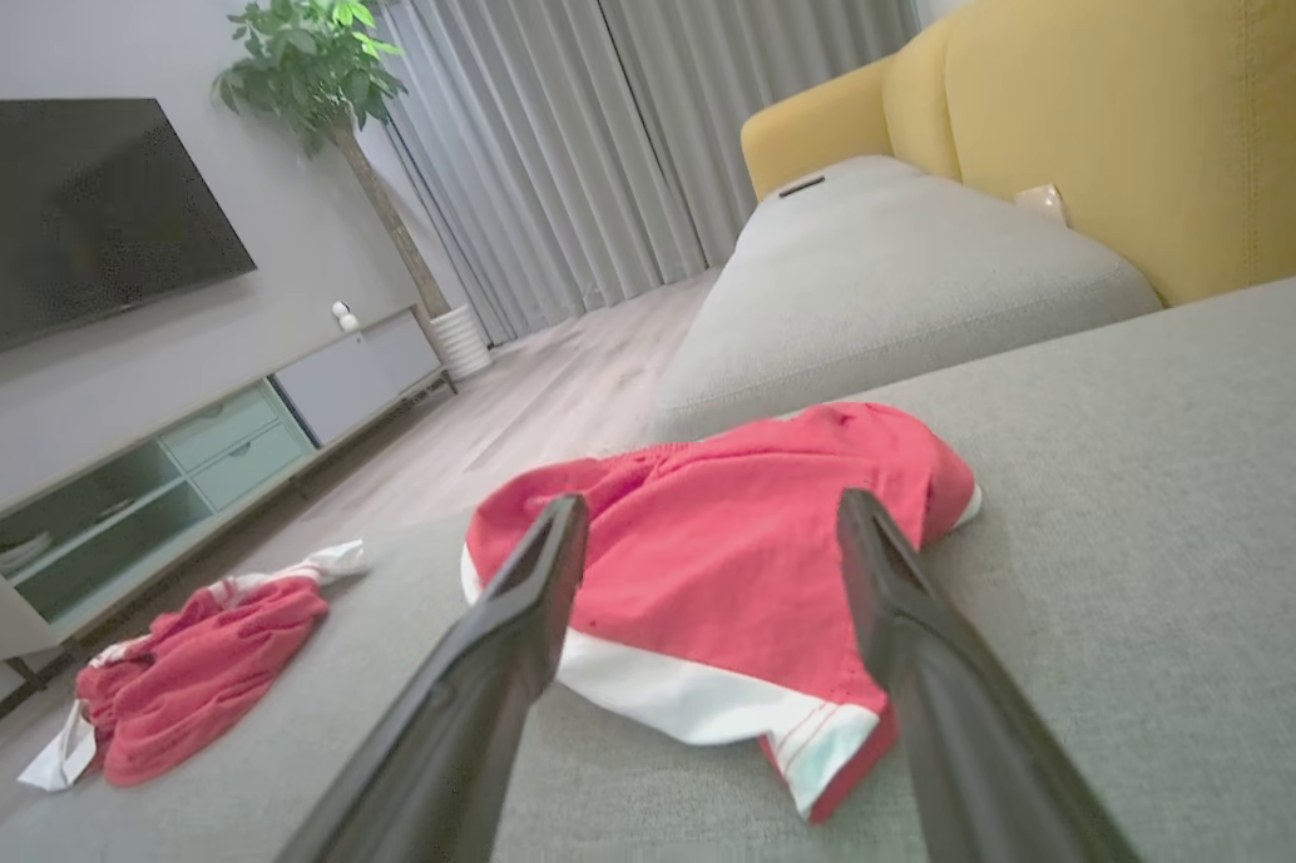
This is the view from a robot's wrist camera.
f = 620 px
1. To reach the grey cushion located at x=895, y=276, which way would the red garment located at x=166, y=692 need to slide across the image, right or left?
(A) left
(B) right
(B)
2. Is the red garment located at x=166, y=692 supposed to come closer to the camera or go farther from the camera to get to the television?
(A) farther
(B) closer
(A)
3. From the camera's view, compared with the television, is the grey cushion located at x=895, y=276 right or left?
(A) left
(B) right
(B)
